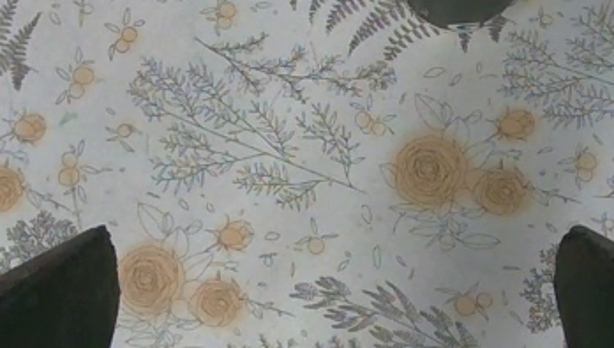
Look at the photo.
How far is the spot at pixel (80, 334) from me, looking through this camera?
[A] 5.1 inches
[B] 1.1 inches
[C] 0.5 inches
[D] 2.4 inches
A
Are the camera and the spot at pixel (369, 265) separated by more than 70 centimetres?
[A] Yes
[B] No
B
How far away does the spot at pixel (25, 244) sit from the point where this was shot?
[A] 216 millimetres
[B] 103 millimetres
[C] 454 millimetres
C
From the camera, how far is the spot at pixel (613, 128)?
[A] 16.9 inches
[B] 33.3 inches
A
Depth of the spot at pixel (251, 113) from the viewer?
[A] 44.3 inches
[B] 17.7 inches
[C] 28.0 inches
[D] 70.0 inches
B
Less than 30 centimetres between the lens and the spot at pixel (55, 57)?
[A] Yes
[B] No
B
